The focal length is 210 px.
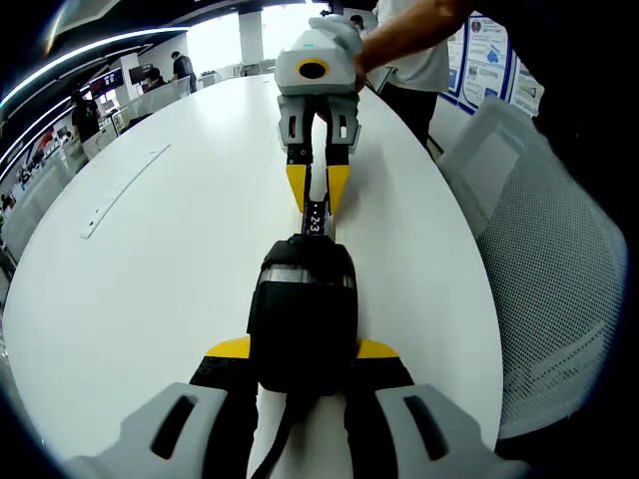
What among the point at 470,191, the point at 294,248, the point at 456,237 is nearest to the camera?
the point at 294,248

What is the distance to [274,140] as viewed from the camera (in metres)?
0.355

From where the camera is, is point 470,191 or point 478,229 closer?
point 478,229

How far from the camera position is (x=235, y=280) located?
17.5 centimetres

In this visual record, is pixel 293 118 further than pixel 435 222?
No

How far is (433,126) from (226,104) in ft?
8.718

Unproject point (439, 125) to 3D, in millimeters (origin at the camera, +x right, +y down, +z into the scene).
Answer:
(1620, -1438, 1976)

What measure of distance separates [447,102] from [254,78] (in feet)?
7.030

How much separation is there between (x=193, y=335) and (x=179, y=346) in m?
0.017

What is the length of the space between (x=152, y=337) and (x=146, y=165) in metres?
0.382

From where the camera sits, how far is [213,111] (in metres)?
0.546

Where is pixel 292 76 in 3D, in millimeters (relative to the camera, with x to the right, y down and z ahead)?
(-17, -150, 149)

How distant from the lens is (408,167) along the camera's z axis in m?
0.308

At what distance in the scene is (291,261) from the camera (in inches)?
3.43

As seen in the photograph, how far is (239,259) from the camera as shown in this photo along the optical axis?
18.8 cm

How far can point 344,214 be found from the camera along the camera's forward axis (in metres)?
0.230

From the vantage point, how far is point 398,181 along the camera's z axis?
0.911 ft

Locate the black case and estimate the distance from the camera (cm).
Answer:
(302, 319), 7.7 cm
